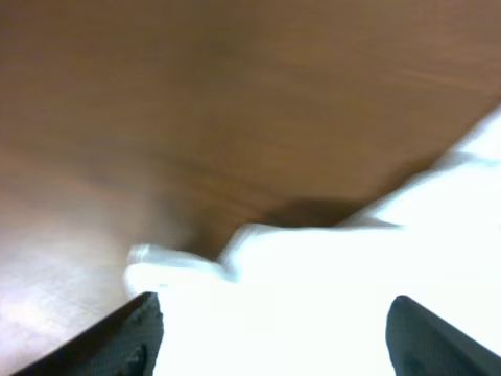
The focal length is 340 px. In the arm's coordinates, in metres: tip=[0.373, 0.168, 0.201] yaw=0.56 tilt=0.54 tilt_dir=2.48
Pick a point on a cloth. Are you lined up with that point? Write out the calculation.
Cloth: pixel (493, 252)
Spot straight below the gripper: (322, 245)
Offset right in the picture ≈ 0.136 m
Offset up in the picture ≈ -0.001 m
Picture right, in the arm's axes = (cos(yaw), sin(yaw)) = (cos(0.56), sin(0.56)) = (0.847, 0.531)
Picture up, in the arm's axes = (-sin(yaw), cos(yaw)) = (-0.531, 0.847)
Move = offset right * picture right + offset up * picture up = 0.136 * (0.847, 0.531) + (-0.001) * (-0.531, 0.847) = (0.116, 0.071) m
Target = tip + move = (0.373, 0.168) + (0.116, 0.071) = (0.489, 0.239) m
Distance to move = sqrt(0.116^2 + 0.071^2) = 0.136 m
Lined up (within 0.02 m)? 0.136 >= 0.02, so no
